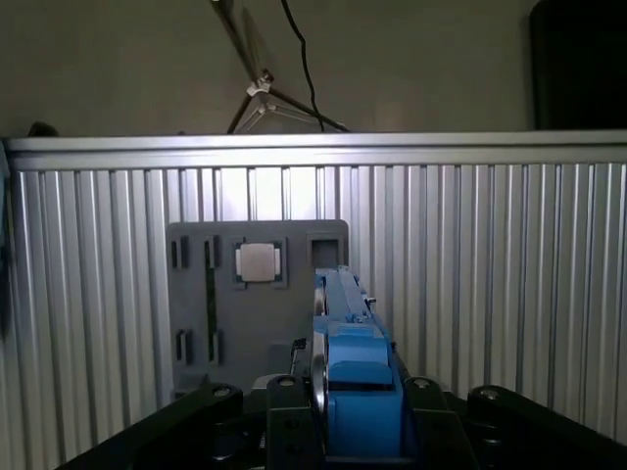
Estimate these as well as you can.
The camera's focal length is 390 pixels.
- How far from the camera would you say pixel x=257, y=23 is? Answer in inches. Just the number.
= 46.2
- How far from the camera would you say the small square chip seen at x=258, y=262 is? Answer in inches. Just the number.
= 16.8
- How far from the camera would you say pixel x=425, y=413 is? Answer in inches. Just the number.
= 3.8
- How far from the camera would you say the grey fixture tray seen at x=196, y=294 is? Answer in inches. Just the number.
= 17.4
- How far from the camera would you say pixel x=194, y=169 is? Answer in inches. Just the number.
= 17.3
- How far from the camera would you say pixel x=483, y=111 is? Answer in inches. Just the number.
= 46.9
